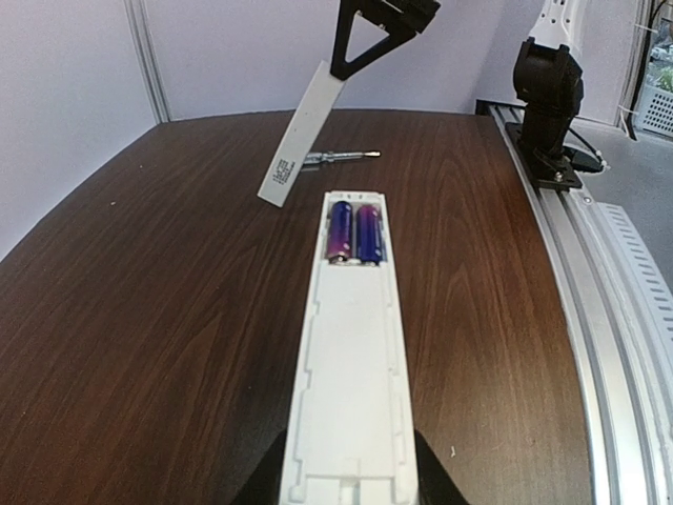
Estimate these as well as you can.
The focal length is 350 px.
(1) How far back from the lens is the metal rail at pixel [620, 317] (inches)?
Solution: About 9.0 inches
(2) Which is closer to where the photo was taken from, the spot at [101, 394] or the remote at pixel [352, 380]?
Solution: The remote at pixel [352, 380]
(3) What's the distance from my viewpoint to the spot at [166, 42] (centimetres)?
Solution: About 61.8 centimetres
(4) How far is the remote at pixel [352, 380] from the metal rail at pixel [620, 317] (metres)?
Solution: About 0.266 metres
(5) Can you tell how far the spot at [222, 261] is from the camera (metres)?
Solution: About 0.314 metres
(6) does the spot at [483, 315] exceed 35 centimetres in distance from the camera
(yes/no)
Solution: No
